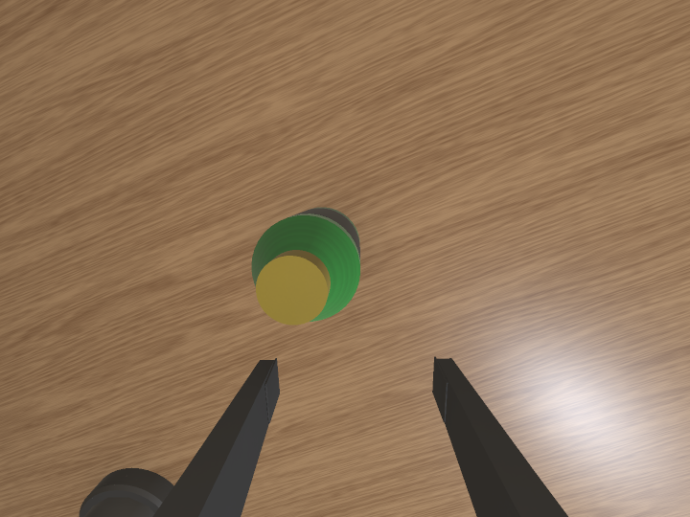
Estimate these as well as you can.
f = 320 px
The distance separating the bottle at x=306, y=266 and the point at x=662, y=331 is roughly 0.292 meters.
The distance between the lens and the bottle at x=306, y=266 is 0.131 meters.
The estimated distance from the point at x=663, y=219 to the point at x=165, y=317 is 0.386 meters.
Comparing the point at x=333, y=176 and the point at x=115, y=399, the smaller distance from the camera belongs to the point at x=333, y=176.
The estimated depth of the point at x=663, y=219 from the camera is 0.232 meters.
